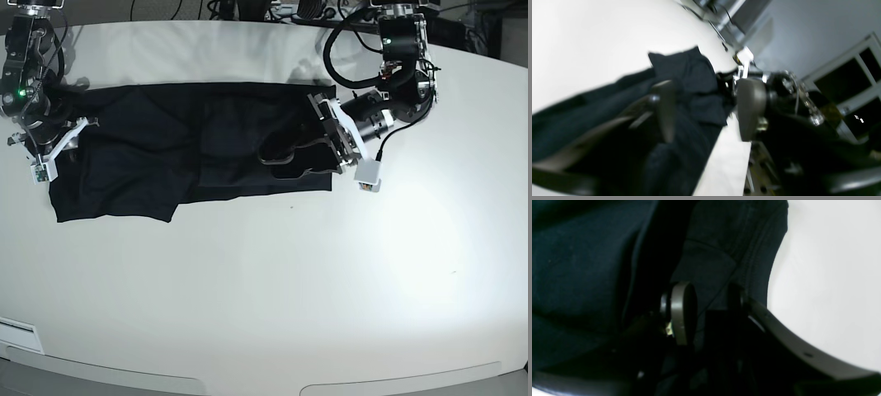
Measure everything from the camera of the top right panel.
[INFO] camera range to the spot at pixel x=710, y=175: 0.271 m.
